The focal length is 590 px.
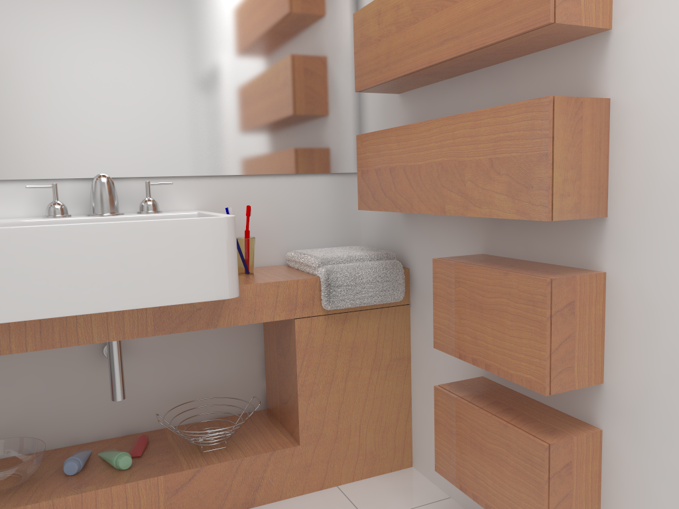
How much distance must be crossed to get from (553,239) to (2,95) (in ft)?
5.31

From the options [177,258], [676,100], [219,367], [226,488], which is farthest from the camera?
[219,367]

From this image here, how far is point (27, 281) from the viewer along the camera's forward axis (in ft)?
4.44

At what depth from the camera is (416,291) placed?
196cm

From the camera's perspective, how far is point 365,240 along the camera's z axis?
7.49ft

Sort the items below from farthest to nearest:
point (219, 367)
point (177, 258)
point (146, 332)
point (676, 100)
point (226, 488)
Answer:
point (219, 367) → point (226, 488) → point (146, 332) → point (177, 258) → point (676, 100)

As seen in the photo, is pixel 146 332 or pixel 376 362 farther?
pixel 376 362

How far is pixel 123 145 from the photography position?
1913 millimetres

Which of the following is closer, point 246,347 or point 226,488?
point 226,488

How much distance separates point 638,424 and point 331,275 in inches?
37.2

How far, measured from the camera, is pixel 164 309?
5.49 ft

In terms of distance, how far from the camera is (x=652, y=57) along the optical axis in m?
1.11

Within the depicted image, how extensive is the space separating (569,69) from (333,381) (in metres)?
1.16

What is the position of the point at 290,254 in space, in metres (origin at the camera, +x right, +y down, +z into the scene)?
(-0.17, 0.00, 2.11)

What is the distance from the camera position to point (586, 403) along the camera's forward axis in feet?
4.35

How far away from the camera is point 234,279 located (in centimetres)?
156

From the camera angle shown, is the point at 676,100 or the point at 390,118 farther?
the point at 390,118

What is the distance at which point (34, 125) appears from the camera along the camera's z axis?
1802 millimetres

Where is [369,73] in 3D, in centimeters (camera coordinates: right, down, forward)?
(9, -55, 181)

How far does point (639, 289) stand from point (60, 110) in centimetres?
169

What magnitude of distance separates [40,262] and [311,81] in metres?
1.18

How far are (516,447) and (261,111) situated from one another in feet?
4.57

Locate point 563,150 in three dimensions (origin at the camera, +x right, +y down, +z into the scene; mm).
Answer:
(445, -208, 1169)
